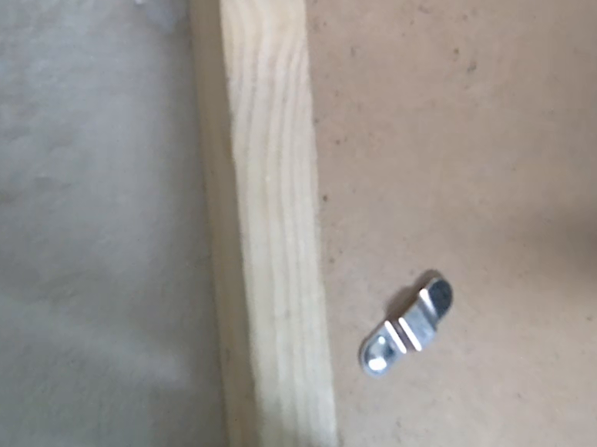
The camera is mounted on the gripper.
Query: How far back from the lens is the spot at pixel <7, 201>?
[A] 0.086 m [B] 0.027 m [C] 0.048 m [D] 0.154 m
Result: A
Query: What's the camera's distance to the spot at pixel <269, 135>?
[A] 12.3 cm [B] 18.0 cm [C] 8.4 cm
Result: C
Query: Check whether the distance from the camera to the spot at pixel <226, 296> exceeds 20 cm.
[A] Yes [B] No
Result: B
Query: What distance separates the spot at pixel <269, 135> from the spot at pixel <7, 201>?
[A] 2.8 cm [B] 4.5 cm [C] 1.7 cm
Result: B
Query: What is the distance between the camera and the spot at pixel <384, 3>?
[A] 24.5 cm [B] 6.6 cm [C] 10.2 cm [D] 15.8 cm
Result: C
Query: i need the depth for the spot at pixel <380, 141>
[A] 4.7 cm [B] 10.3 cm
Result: B
